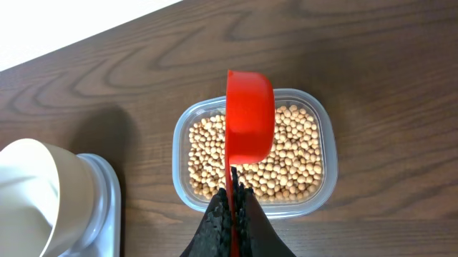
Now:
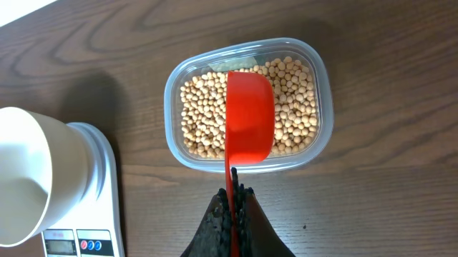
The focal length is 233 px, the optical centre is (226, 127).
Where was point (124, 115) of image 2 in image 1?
[134, 149]
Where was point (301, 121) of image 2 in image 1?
[306, 168]
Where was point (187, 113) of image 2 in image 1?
[195, 153]
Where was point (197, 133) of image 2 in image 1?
[203, 174]
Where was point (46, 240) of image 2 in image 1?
out of view
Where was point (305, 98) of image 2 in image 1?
[309, 146]
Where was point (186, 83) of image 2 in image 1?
[195, 125]
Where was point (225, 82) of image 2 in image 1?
hidden
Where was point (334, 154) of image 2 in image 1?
[340, 201]
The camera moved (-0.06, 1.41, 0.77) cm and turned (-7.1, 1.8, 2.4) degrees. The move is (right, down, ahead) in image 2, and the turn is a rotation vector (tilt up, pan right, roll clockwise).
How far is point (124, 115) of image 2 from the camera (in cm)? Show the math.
Match in image 1: (134, 149)
Lens distortion: small
Corrected for the turn = (134, 149) rotated by (7.1, -1.8, -2.4) degrees = (126, 124)
Disparity in y = 124 − 115 = 9 px, too small to triangulate
Depth ≈ 35.3 cm
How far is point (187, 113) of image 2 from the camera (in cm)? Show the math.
Match in image 1: (195, 153)
Lens distortion: small
Corrected for the turn = (195, 153) rotated by (7.1, -1.8, -2.4) degrees = (188, 126)
Disparity in y = 126 − 113 = 13 px
Pixels from centre = 126 − 127 = -1 px
Depth = (focal length × move down − pixels from centre × move ahead) ÷ disparity = (233 × 1.41 − (-1) × 0.77) ÷ 13 = (328.53 − (-0.77)) ÷ 13 = 329.3 ÷ 13 = 25.3 cm
